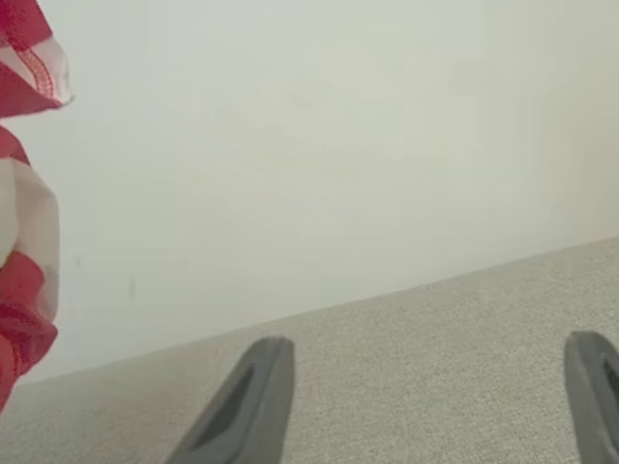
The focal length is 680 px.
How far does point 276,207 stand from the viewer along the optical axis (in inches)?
25.03

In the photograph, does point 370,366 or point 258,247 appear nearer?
point 370,366

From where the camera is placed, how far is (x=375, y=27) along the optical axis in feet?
1.961

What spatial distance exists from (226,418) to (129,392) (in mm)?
345

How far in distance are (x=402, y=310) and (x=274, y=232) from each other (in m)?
0.221

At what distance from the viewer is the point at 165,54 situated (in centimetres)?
60.6

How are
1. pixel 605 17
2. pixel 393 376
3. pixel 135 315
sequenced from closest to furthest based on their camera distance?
pixel 393 376 < pixel 605 17 < pixel 135 315

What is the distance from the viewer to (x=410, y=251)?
2.114ft

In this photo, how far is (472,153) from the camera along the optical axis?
62.1 cm

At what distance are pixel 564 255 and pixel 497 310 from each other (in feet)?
0.376

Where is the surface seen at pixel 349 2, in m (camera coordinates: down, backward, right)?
(-0.186, -0.593, 0.036)

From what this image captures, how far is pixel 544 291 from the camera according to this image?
0.428 metres

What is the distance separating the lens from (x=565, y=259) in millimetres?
484

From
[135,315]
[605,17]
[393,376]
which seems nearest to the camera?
[393,376]

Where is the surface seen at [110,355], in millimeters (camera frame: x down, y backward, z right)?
(116, -670, -182)

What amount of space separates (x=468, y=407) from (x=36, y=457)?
227 mm

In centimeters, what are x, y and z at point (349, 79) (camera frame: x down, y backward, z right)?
(-12.9, -60.9, 3.7)

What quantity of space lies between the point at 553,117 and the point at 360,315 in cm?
29.2

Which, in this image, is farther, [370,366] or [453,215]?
[453,215]

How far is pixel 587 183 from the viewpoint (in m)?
0.626

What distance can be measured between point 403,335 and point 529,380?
0.321 feet

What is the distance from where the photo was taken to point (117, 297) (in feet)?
2.155

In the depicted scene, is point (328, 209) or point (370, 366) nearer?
point (370, 366)
